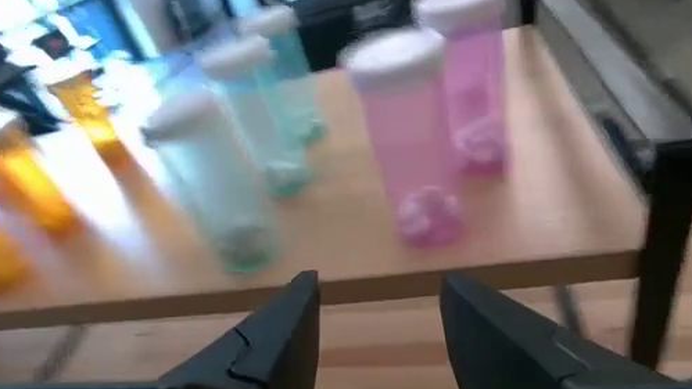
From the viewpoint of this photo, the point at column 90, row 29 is 447.3 cm away.
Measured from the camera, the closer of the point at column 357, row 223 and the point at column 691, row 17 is the point at column 357, row 223.
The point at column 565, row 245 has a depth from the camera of 12.8 cm.
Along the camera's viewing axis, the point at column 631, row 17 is 271.0 cm out.
